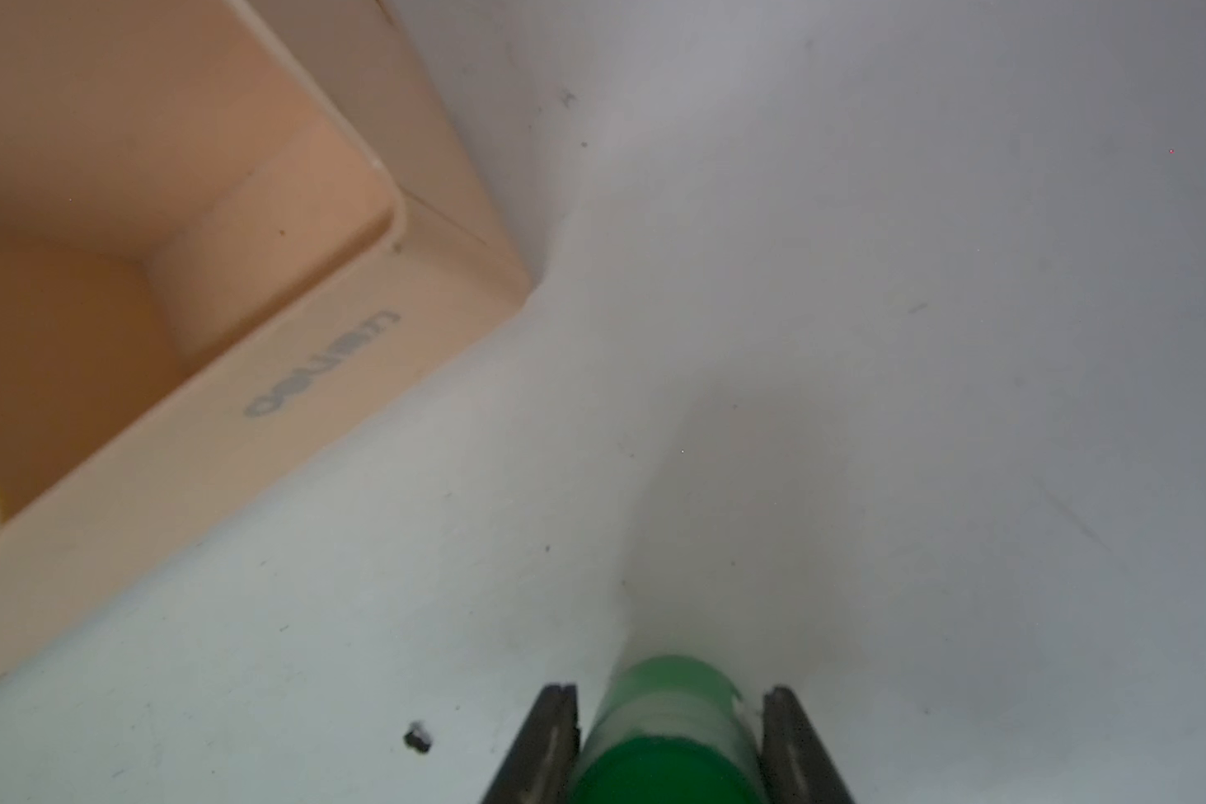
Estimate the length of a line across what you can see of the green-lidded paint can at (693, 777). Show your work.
True size: about 2.5 cm
Edges: (573, 777), (760, 777)
Apparent size = 760 - 573 = 187 px
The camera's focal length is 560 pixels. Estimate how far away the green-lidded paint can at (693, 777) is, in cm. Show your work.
Distance = focal length * true size / apparent size = 560 * 2.5 / 187 = 7.5 cm
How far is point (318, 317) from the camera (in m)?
0.084
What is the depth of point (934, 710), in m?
0.102
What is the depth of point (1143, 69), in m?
0.100
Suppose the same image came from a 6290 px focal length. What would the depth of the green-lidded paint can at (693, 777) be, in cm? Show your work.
Distance = focal length * true size / apparent size = 6290 * 2.5 / 187 = 84.1 cm
